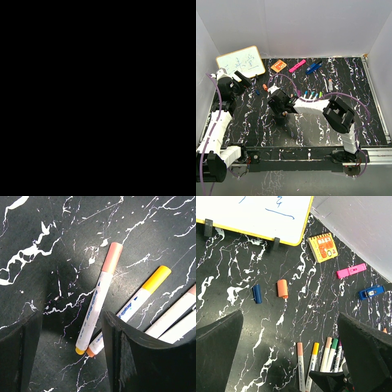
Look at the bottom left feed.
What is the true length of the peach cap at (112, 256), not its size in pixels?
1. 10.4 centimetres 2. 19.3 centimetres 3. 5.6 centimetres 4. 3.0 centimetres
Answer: 4. 3.0 centimetres
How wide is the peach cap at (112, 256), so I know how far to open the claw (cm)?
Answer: 1.3 centimetres
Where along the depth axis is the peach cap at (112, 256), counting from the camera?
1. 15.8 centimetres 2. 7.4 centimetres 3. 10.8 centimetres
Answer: 1. 15.8 centimetres
